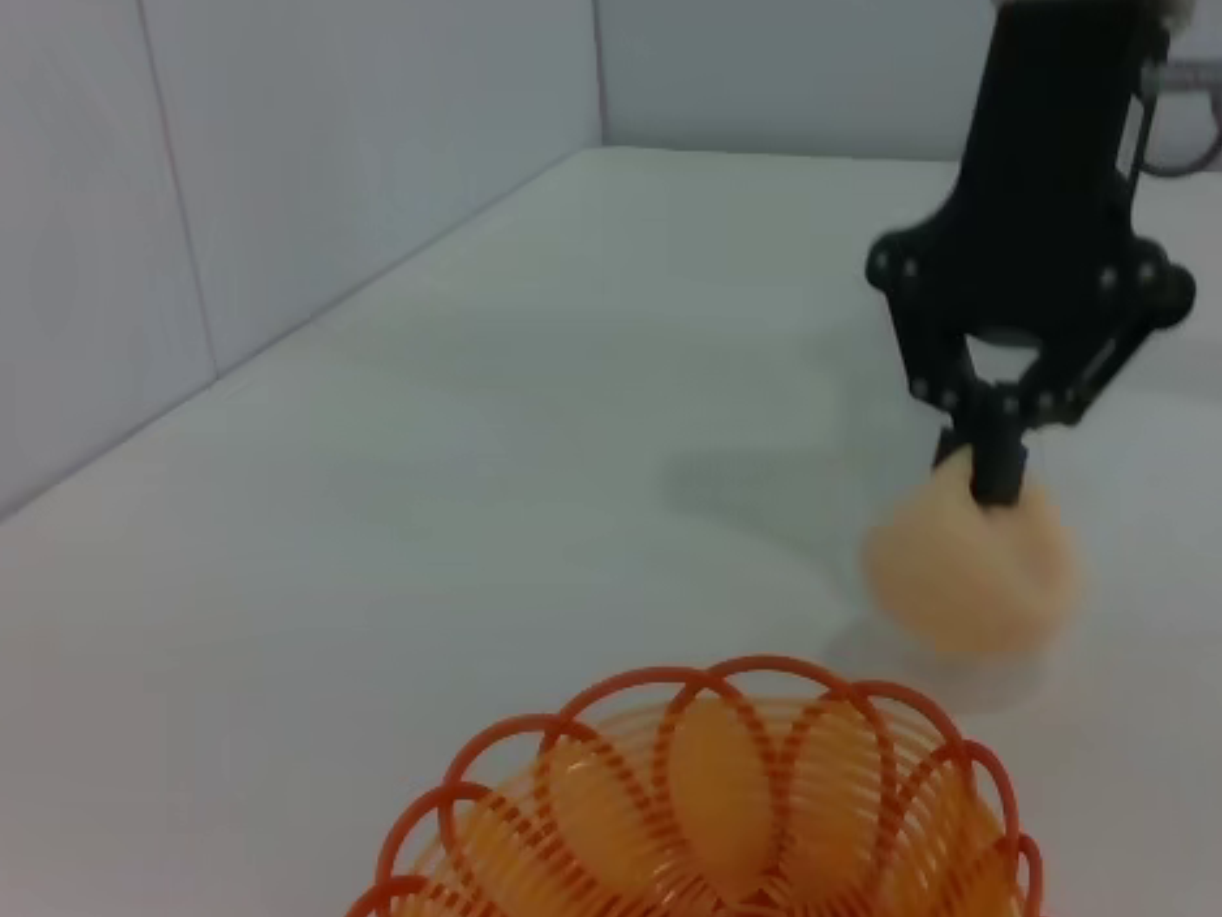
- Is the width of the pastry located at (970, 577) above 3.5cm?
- yes
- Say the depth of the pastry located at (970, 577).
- approximately 42.8cm
